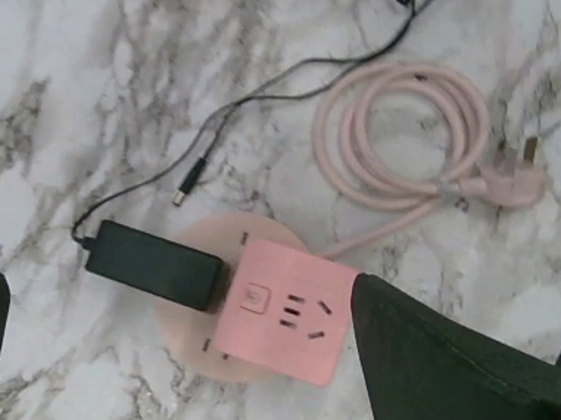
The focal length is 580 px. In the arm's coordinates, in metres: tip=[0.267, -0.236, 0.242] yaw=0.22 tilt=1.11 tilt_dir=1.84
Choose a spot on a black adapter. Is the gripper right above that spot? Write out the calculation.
Black adapter: pixel (175, 273)
Spot straight below the gripper: (221, 318)
Error right in the image ~ -0.025 m
Error up in the image ~ 0.024 m
Image right, in the arm's axes = (cos(yaw), sin(yaw)) = (cos(0.22), sin(0.22)) = (0.976, 0.218)
Image up, in the arm's axes = (-sin(yaw), cos(yaw)) = (-0.218, 0.976)
Move = error right * image right + error up * image up = -0.025 * (0.976, 0.218) + 0.024 * (-0.218, 0.976) = (-0.030, 0.018) m
Goal = tip + move = (0.267, -0.236) + (-0.030, 0.018) = (0.237, -0.218) m
Length of the move = sqrt((-0.030)**2 + 0.018**2) = 0.035 m
Lined up (within 0.02 m)? 0.035 >= 0.02, so no
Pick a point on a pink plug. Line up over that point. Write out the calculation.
Pink plug: pixel (283, 322)
Spot straight below the gripper: (221, 318)
Error right in the image ~ 0.029 m
Error up in the image ~ -0.002 m
Image right, in the arm's axes = (cos(yaw), sin(yaw)) = (cos(0.22), sin(0.22)) = (0.976, 0.218)
Image up, in the arm's axes = (-sin(yaw), cos(yaw)) = (-0.218, 0.976)
Move = error right * image right + error up * image up = 0.029 * (0.976, 0.218) + (-0.002) * (-0.218, 0.976) = (0.029, 0.004) m
Goal = tip + move = (0.267, -0.236) + (0.029, 0.004) = (0.296, -0.232) m
Length of the move = sqrt(0.029**2 + 0.004**2) = 0.029 m
Lined up before the move (within 0.02 m)? 0.029 >= 0.02, so no
